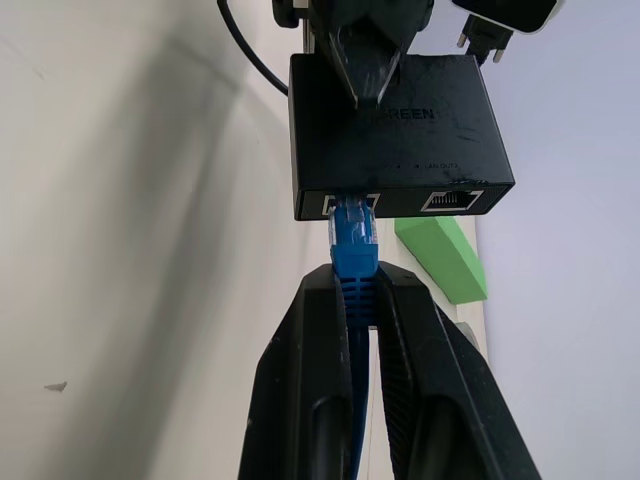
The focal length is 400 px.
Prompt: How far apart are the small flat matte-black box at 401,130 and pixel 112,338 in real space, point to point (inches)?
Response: 5.2 inches

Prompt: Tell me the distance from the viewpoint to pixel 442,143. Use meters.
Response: 0.110 meters

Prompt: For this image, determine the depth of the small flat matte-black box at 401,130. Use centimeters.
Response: 11.0 centimeters

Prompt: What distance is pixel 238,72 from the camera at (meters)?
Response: 0.267 meters

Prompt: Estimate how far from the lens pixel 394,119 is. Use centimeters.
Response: 11.1 centimeters

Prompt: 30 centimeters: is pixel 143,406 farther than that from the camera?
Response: No

